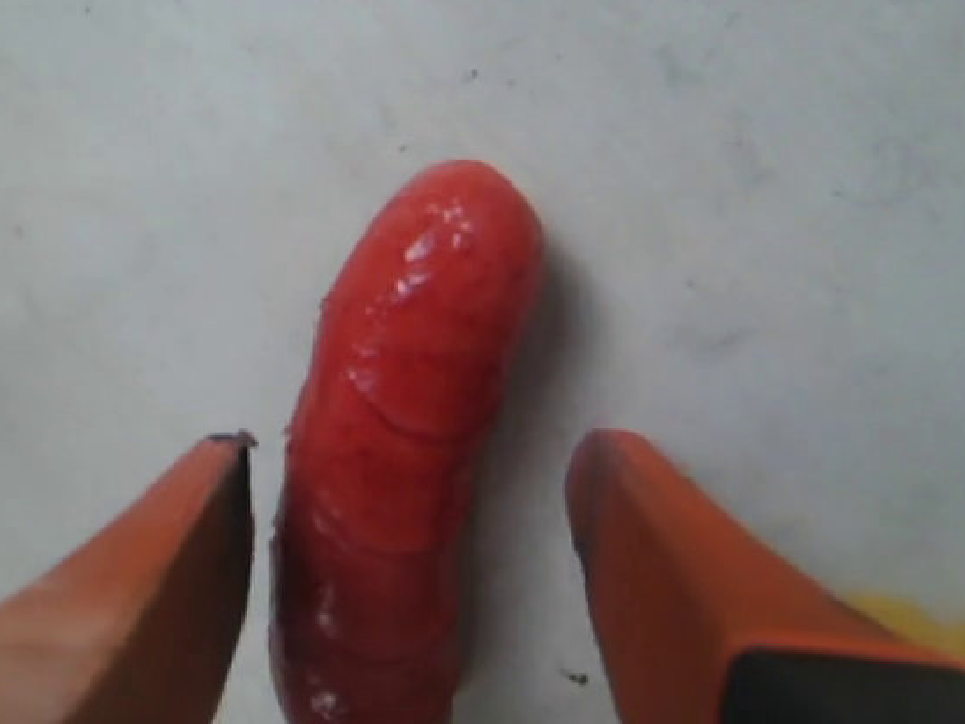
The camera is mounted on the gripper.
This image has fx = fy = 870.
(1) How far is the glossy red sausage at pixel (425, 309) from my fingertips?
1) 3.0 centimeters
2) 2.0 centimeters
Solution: 1
